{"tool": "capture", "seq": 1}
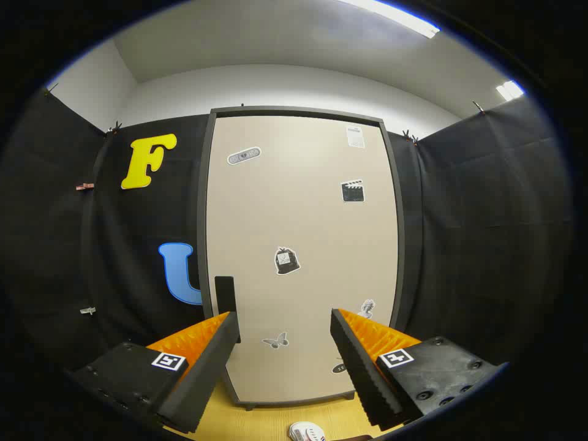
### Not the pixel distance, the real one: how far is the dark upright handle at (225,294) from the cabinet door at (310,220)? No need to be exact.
It comes to 20 cm.

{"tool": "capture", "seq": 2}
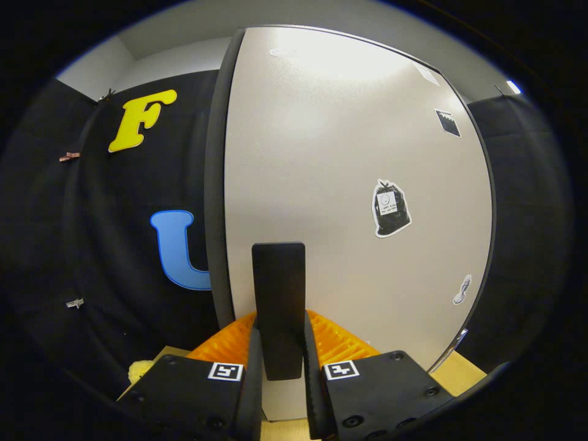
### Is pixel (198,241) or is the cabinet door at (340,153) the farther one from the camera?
Pixel (198,241) is further away.

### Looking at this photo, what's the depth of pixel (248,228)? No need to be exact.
14 cm.

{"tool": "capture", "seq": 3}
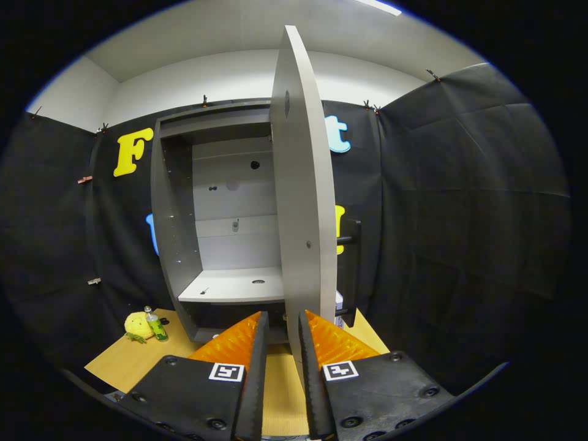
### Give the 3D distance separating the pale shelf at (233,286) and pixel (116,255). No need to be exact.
~76 cm

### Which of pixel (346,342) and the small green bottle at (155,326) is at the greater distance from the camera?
The small green bottle at (155,326), it's more distant.

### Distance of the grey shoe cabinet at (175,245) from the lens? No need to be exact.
About 53 cm from the camera.

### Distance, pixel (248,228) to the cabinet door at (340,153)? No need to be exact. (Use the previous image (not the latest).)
That's roughly 10 cm.

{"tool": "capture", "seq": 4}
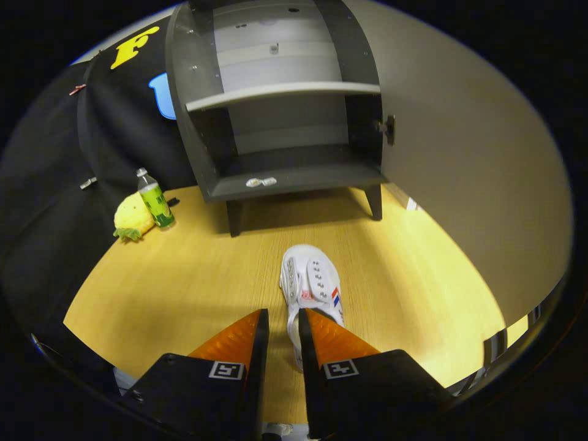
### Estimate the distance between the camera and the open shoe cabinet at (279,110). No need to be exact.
About 51 cm.

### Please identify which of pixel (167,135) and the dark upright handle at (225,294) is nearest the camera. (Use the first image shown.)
The dark upright handle at (225,294) is closest.

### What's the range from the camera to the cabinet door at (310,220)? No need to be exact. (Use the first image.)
Looks like 33 cm.

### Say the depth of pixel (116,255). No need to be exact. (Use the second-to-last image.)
About 73 cm from the camera.

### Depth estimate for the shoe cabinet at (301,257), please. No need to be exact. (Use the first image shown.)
It's about 32 cm away.

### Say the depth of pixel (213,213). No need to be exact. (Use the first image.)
31 cm from the camera.

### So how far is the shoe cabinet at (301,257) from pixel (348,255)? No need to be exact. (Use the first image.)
roughly 8 cm

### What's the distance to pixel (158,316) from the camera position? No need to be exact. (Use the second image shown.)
49 cm.

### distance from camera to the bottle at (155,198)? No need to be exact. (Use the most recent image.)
I'd say 44 cm.

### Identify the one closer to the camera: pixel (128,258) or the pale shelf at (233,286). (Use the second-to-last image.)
The nearer one is the pale shelf at (233,286).

